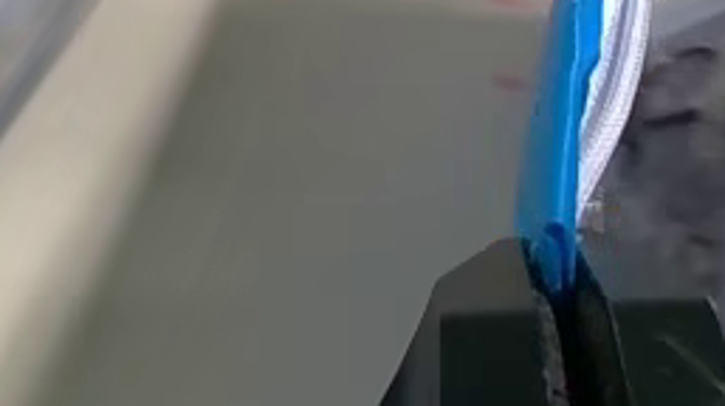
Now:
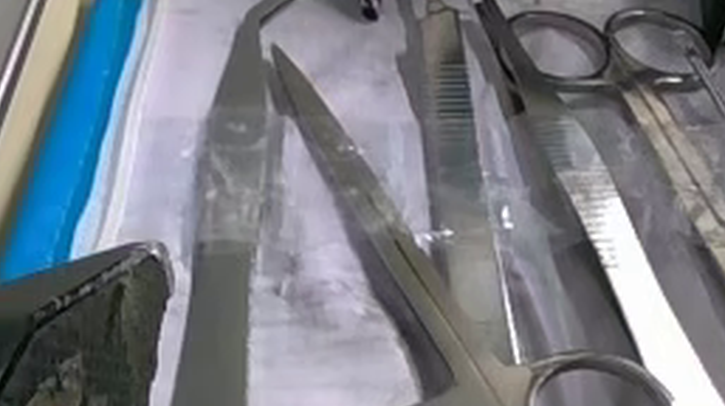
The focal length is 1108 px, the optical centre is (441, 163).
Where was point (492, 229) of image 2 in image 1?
hidden
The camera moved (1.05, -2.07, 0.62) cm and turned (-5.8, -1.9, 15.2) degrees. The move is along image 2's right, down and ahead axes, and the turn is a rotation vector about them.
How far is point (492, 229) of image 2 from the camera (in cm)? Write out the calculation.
In image 1: hidden, so can't triangulate
Depth ≈ 18.5 cm
